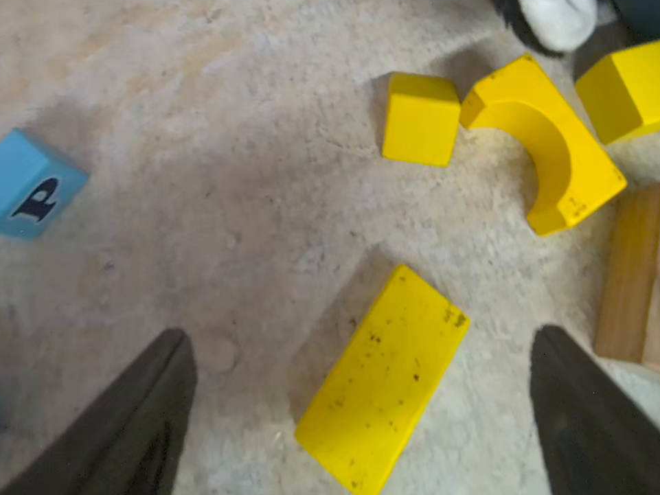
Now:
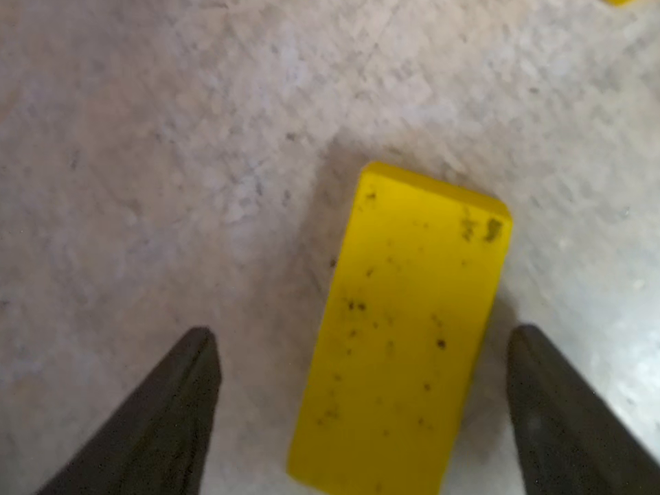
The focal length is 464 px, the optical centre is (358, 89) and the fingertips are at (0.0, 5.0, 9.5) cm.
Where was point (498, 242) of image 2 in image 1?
[461, 328]
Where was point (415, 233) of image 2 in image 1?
[419, 308]
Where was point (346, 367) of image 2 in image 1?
[357, 374]
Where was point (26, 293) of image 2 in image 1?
[130, 265]
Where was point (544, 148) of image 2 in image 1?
[488, 296]
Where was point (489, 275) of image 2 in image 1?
[452, 345]
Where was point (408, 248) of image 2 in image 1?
[414, 315]
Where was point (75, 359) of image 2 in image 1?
[144, 325]
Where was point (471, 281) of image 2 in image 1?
[442, 345]
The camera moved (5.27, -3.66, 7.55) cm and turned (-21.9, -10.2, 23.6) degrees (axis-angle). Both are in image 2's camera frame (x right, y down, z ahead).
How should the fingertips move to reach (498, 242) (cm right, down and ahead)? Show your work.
In image 1: (461, 328)
Lens distortion: small, but non-square pixels can throw off triangulation
Depth: about 8.5 cm
Right of the camera: about 2.6 cm
Down from the camera: about 2.6 cm
From the fingertips = (right, down, depth) - fingertips = (2.6, 2.6, 8.5) - (0.0, 5.0, 9.5) = (2.6, -2.4, -1.0) cm
Is that point where the fingertips would close? no
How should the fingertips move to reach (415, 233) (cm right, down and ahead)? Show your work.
In image 1: (419, 308)
Lens distortion: small, but non-square pixels can throw off triangulation
Depth: about 8.8 cm
Right of the camera = (x - centre x) * depth / focal length = (415 - 358) * 8.8 / 464 = 1.1 cm
Down from the camera = (y - centre y) * depth / focal length = (233 - 89) * 8.8 / 464 = 2.7 cm
From the fingertips = (right, down, depth) - fingertips = (1.1, 2.7, 8.8) - (0.0, 5.0, 9.5) = (1.1, -2.3, -0.7) cm
Is that point where the fingertips would close? no
